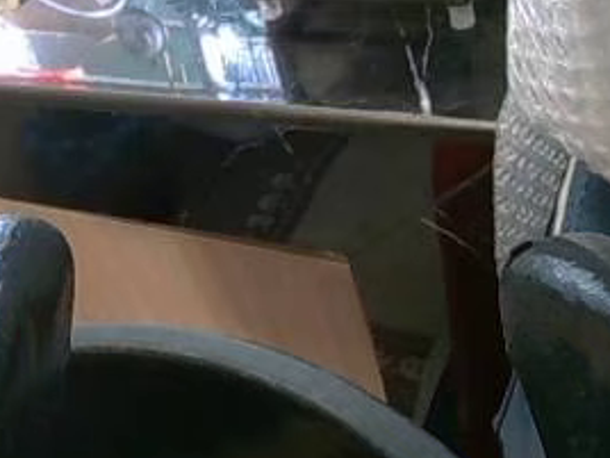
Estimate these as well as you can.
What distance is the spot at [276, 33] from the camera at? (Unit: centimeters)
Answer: 50.3
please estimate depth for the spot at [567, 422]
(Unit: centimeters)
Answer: 9.4
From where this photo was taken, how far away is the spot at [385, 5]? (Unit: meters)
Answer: 0.488
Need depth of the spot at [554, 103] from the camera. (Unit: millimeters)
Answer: 252
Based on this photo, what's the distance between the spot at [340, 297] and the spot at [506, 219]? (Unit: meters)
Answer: 0.166
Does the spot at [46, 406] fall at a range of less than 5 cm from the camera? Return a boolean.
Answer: False
